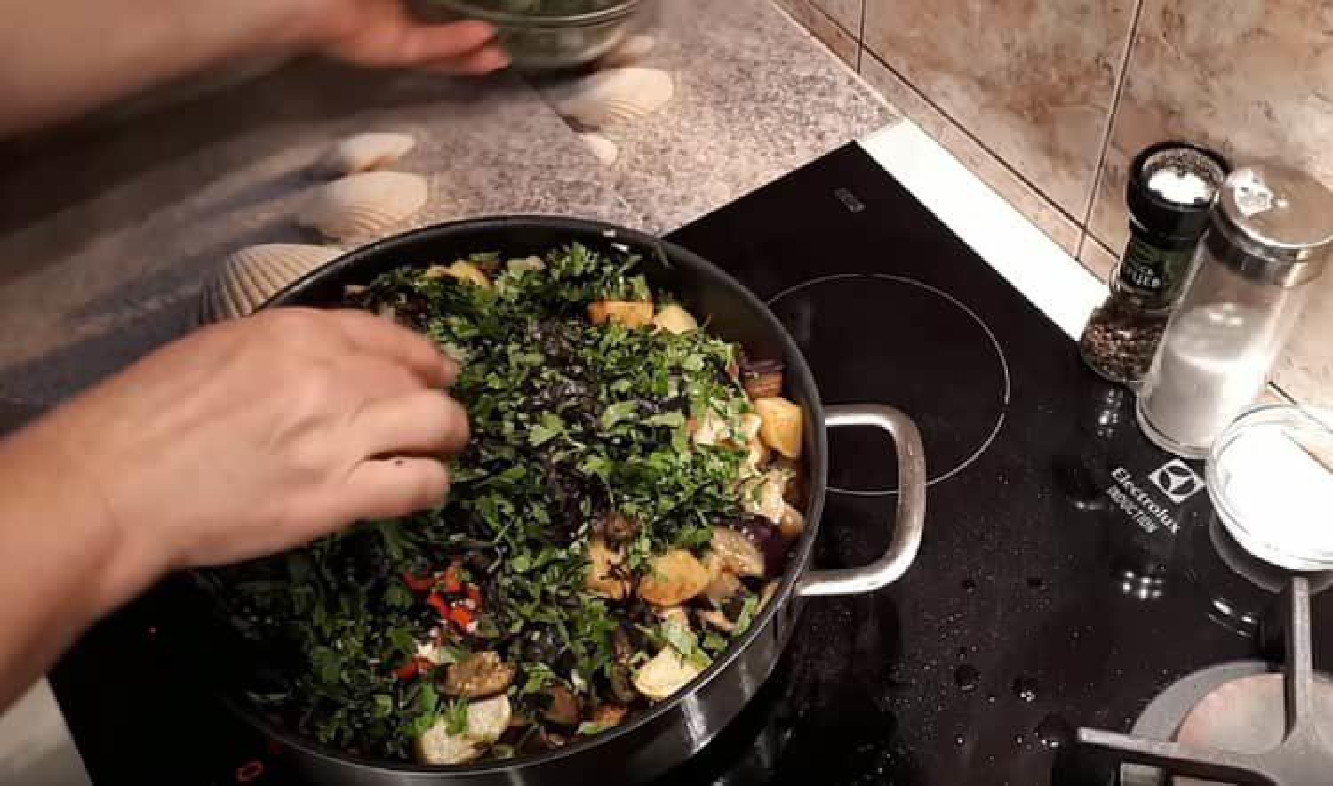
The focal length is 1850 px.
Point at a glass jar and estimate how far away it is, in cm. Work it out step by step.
Position in the image: (1152, 256)
Edge pixels: (1109, 379), (1191, 144)
Apparent size = sqrt((1191 - 1109)^2 + (379 - 144)^2) = 249 px
Actual size ≈ 12.4 cm
Distance from the camera = focal length * actual size / apparent size = 1850 * 12.4 / 249 = 92.1 cm
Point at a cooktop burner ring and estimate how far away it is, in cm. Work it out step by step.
Position in the image: (951, 308)
Edge pixels: (841, 272), (980, 457)
Apparent size = sqrt((980 - 841)^2 + (457 - 272)^2) = 231 px
Actual size ≈ 12.1 cm
Distance from the camera = focal length * actual size / apparent size = 1850 * 12.1 / 231 = 96.9 cm
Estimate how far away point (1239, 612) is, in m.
0.909
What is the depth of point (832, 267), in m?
1.063
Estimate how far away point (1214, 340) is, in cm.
92.0
